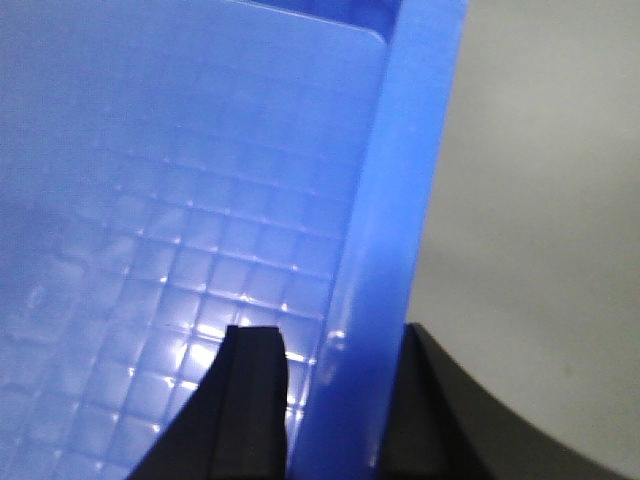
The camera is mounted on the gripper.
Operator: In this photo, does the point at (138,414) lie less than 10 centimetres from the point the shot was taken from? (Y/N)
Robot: N
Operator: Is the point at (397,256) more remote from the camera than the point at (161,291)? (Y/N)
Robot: N
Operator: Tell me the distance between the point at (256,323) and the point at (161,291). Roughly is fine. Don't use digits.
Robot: five centimetres
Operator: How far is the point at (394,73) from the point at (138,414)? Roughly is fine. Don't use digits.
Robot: nineteen centimetres
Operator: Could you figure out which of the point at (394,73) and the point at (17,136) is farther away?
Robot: the point at (17,136)
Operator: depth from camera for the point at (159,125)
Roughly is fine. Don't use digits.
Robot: twenty-eight centimetres
